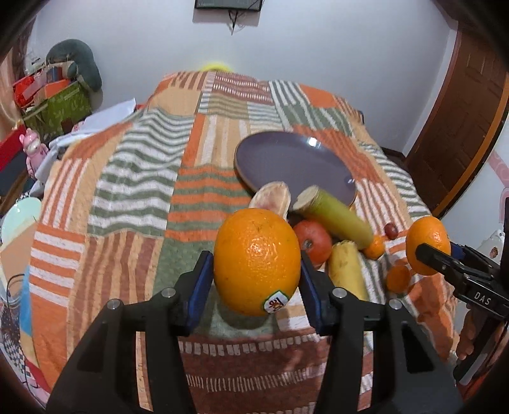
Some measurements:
If the banana is ranked as less distant from the camera than the large orange at pixel 257,260, is that ranking correct or wrong?
Answer: Wrong
After swapping the positions of the large orange at pixel 257,260 and the grape at pixel 390,229 in an editor, which side of the large orange at pixel 257,260 is the grape at pixel 390,229 on, left or right?
Answer: Left
Viewed from the camera, which direction does the large orange at pixel 257,260 move if it trades places with the banana: right or left?
Answer: Right
By the rule that equal-sized things look smaller with distance, which of two equal-sized objects at these positions would seem largest, the banana or the large orange at pixel 257,260?
Answer: The large orange
